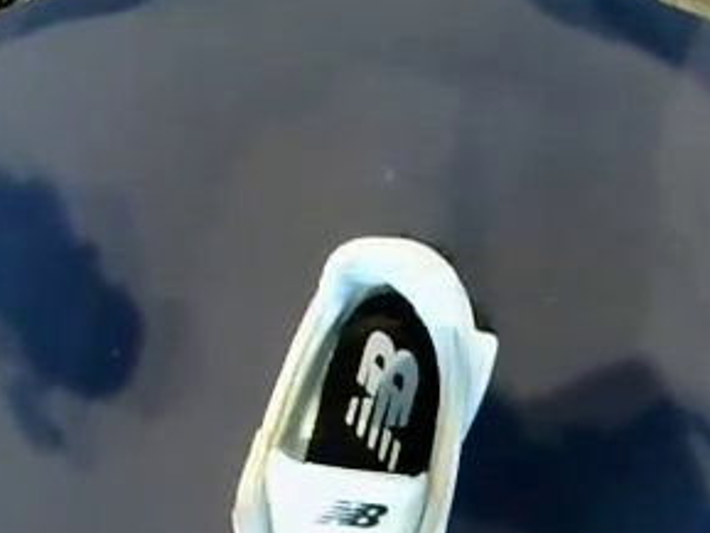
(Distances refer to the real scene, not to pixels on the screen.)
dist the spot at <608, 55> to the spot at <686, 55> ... 71 mm
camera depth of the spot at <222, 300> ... 305 mm
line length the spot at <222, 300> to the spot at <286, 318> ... 42 mm
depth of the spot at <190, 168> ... 338 mm
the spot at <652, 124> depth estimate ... 301 mm
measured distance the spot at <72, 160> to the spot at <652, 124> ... 417 mm
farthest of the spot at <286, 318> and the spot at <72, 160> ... the spot at <72, 160>
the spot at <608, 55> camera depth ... 322 mm
